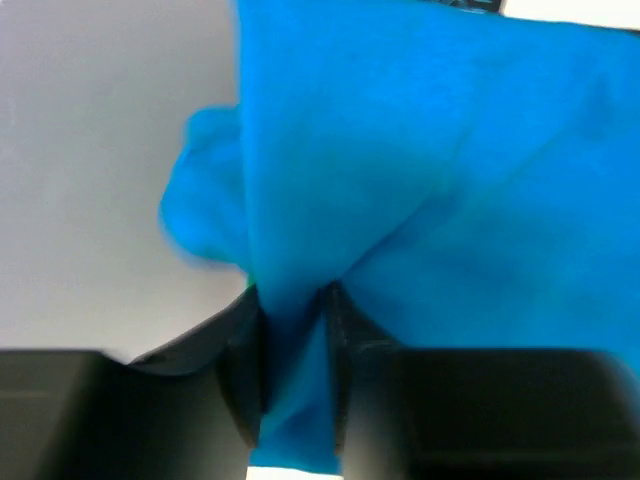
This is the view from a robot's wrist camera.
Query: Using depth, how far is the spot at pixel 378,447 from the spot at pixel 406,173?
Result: approx 14.3cm
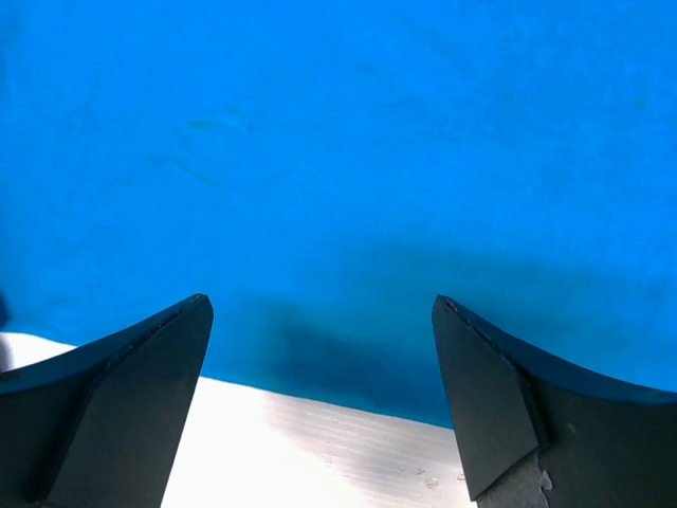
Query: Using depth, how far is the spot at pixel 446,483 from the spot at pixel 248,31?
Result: approx 22.5cm
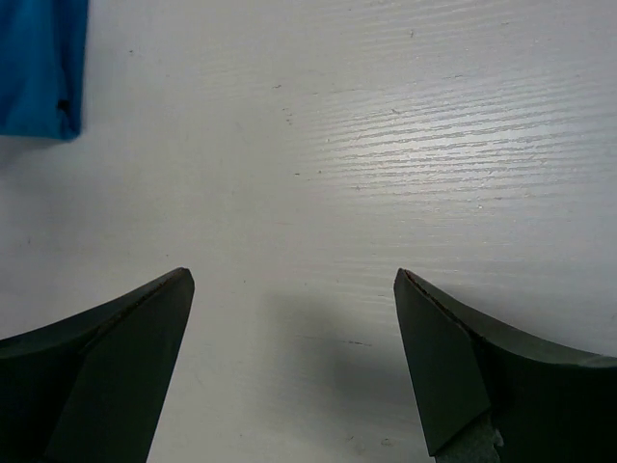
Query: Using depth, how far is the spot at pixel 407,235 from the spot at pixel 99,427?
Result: approx 14.5cm
